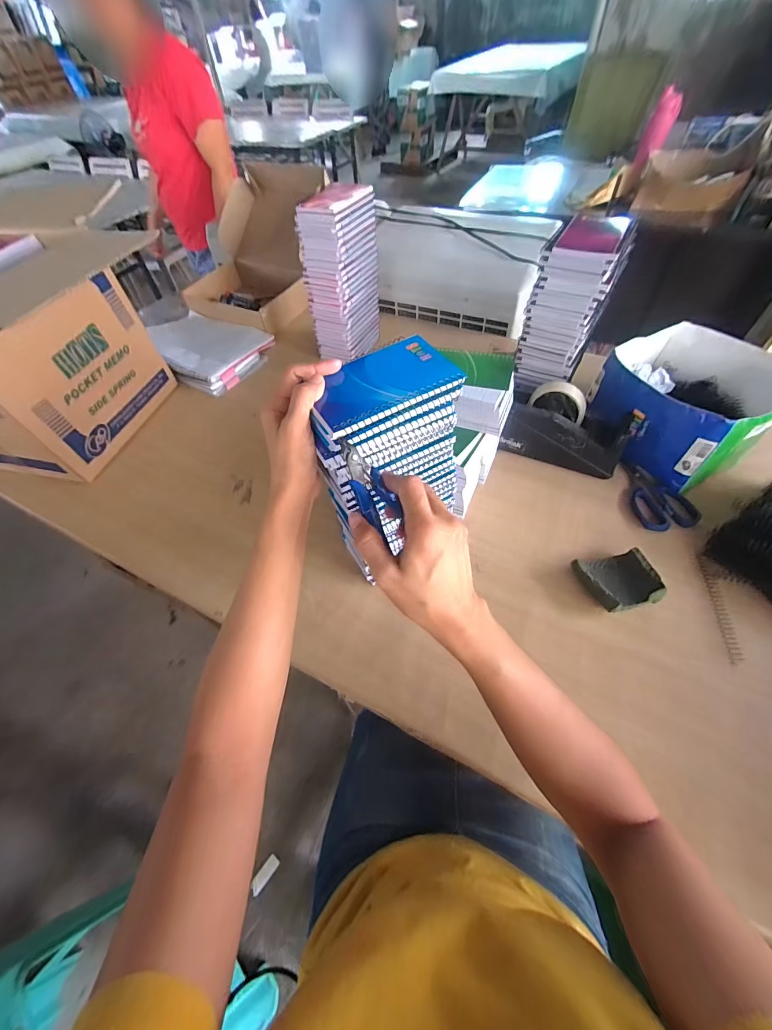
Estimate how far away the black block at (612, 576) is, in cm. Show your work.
Opposite edges: (570, 565), (665, 593)
Physical size: about 12.8 cm
Size in pixels = sqrt((665 - 570)^2 + (593 - 565)^2) = 99 px
Focal length: about 370 px
Depth = focal length * physical size / size in pixels = 370 * 12.8 / 99 = 47.8 cm
